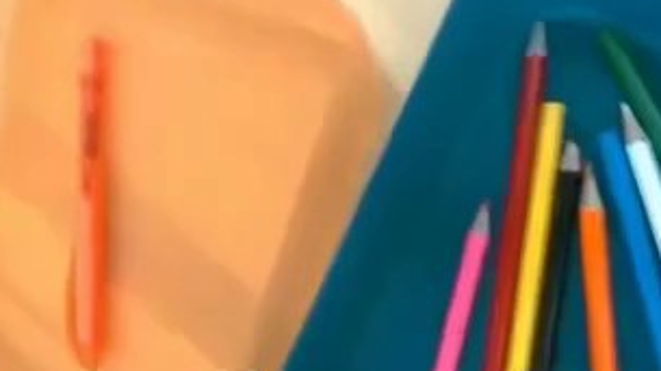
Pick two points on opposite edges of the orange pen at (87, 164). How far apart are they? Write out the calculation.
True span ≈ 13.7 cm
Endpoints: (87, 48), (87, 367)
Span in pixels = 367 − 48 = 319 px
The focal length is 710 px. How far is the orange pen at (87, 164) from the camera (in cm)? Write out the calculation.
Depth = focal length × true span / span in pixels = 710 × 13.7 / 319 = 30.5 cm
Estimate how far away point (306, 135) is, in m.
0.263
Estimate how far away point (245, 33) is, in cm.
26.4
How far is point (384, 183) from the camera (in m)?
0.201
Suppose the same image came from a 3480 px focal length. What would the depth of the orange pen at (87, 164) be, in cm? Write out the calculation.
Depth = focal length × true span / span in pixels = 3480 × 13.7 / 319 = 149.5 cm
